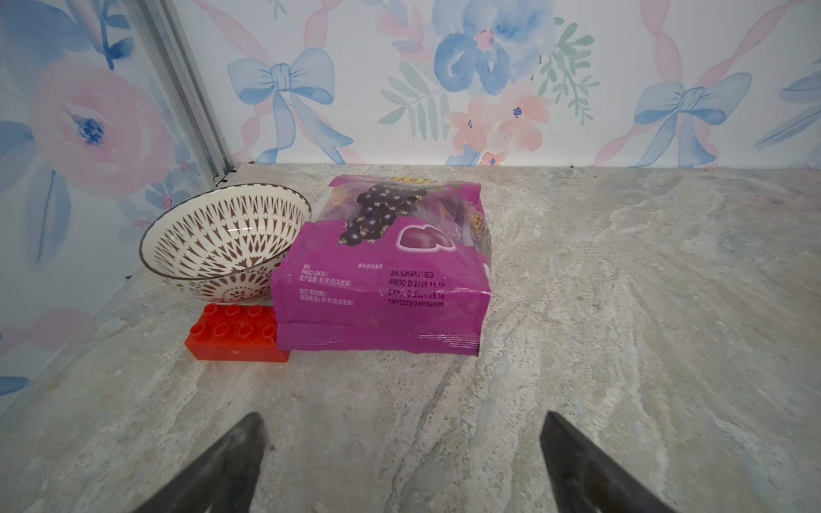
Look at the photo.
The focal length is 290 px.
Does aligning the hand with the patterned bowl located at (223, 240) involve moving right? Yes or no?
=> no
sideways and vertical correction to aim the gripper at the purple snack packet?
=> 0.5 in to the left and 0.2 in up
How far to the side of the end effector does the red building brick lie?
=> 4.5 in to the left
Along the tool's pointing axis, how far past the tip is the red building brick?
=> 3.6 in
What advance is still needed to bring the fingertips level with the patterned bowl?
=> 6.7 in
